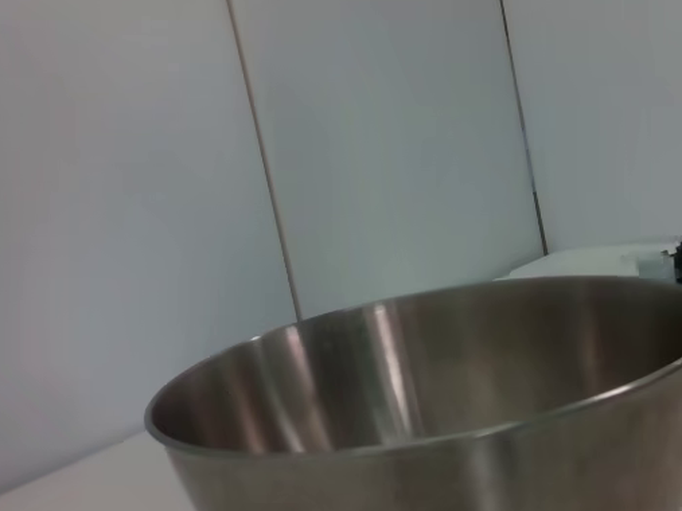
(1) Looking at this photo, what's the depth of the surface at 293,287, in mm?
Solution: 689 mm.
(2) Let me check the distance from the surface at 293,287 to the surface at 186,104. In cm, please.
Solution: 17.6 cm.
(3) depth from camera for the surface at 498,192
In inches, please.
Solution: 34.1 in.
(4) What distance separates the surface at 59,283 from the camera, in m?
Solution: 0.557 m.
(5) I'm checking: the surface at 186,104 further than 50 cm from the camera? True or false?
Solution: True.
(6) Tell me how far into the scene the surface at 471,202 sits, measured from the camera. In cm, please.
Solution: 83.9 cm.
